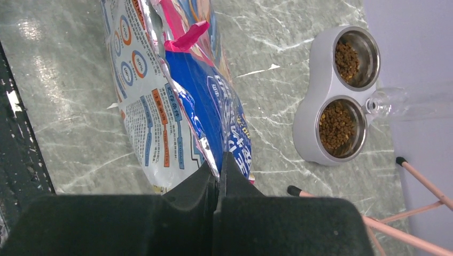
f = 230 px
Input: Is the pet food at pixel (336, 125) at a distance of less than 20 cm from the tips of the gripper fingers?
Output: no
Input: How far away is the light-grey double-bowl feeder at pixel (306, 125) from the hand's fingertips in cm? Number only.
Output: 34.3
